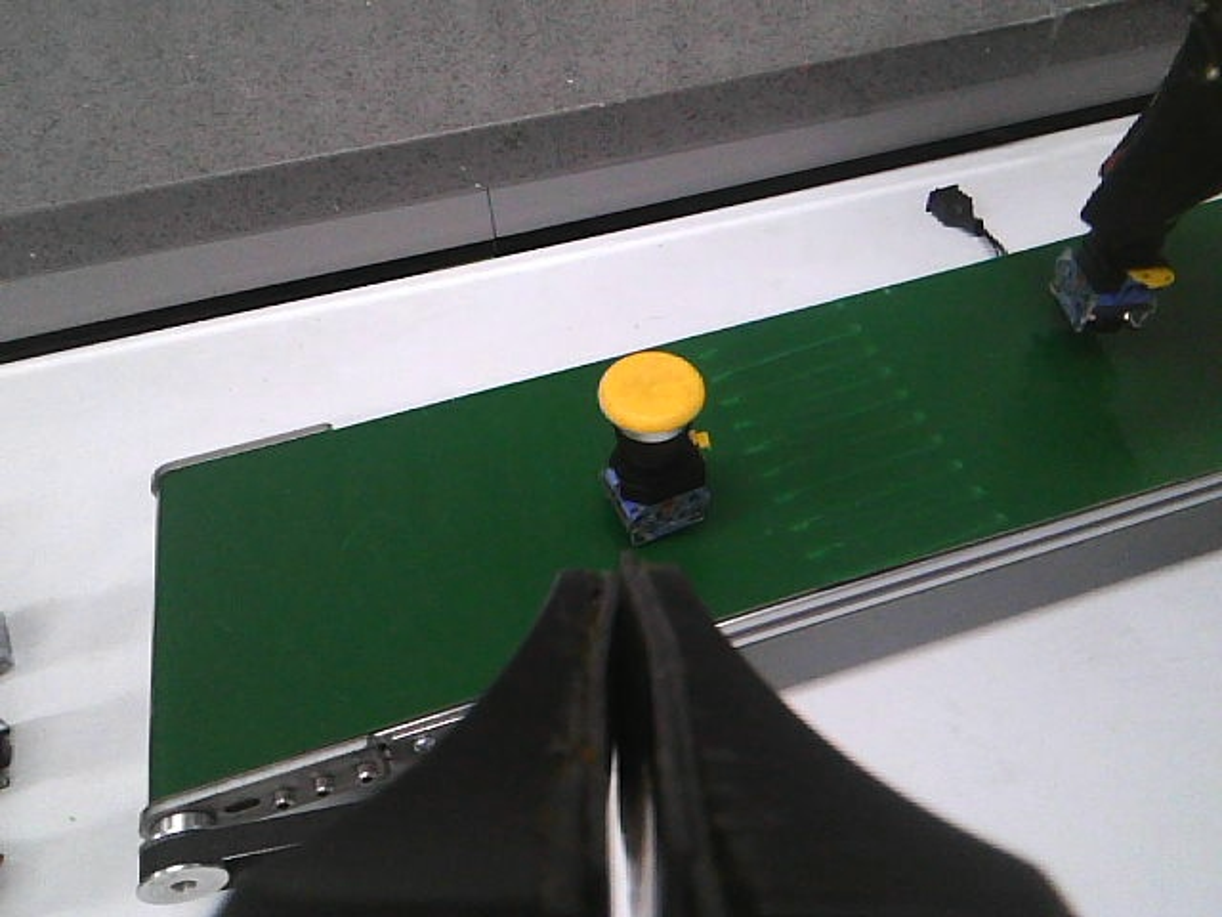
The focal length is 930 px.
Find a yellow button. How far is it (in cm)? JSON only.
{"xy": [652, 392], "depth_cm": 31.4}
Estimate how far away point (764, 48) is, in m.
0.574
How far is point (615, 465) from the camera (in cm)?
35.1
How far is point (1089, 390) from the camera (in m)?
0.412
